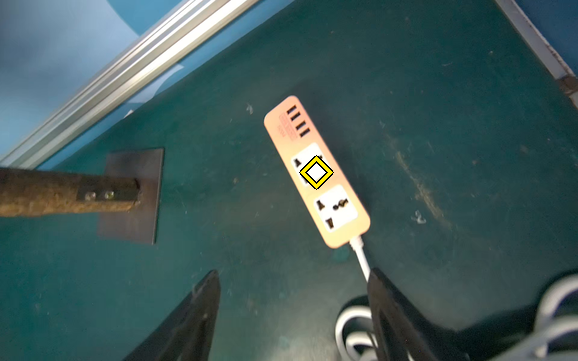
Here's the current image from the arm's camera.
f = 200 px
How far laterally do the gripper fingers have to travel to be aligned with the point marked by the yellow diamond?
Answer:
2.3 cm to the right, approximately.
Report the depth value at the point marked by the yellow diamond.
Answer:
21.6 cm from the camera.
